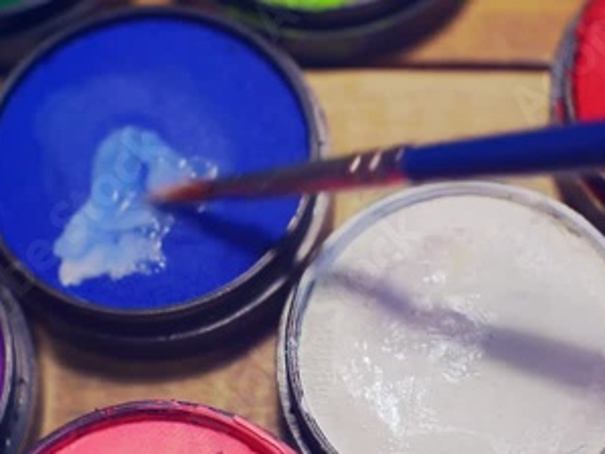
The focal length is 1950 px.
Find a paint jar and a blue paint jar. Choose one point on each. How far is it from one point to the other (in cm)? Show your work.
Paint jar: at (468, 365), depth: about 27.8 cm
Blue paint jar: at (132, 146), depth: about 29.4 cm
Difference across the image: about 5.9 cm
Depth difference = 29.4 - 27.8 = 1.6 cm
Total distance = sqrt(difference across the image^2 + depth difference^2) = sqrt(5.9^2 + 1.6^2) = 6.1 cm
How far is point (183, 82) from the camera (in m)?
0.297
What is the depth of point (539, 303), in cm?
28.1
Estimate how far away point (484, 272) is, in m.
0.284
